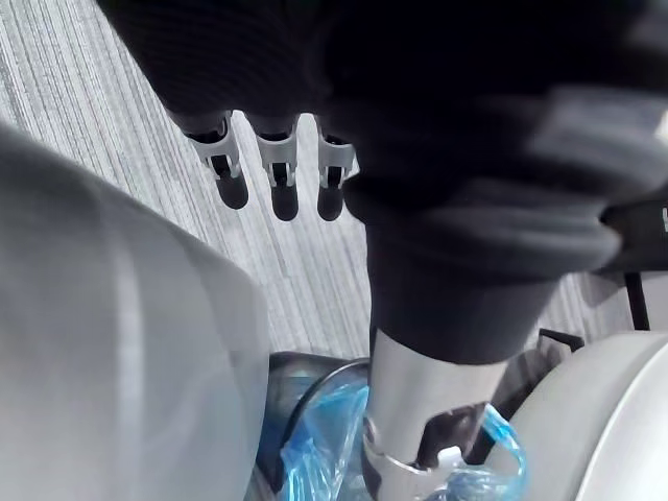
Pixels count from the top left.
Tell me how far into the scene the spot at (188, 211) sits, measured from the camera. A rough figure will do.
about 49 cm

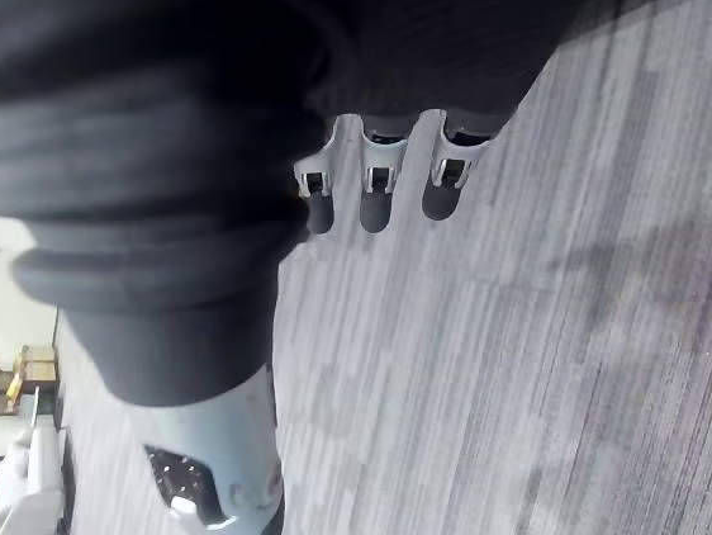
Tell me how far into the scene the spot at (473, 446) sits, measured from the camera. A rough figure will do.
about 66 cm

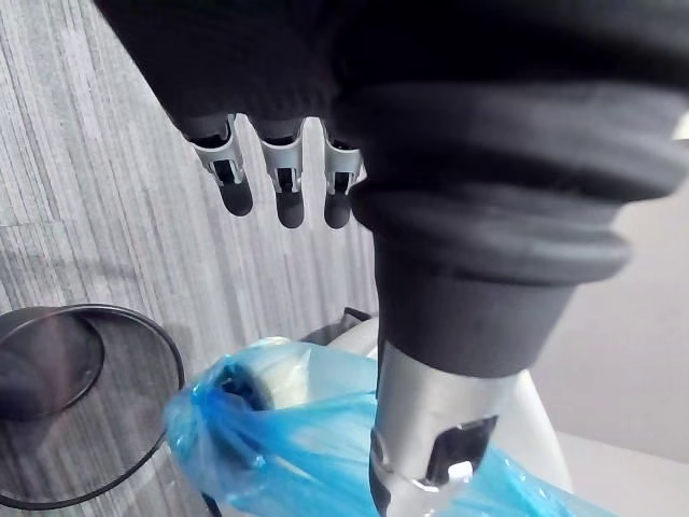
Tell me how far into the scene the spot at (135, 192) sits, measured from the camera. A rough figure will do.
about 55 cm

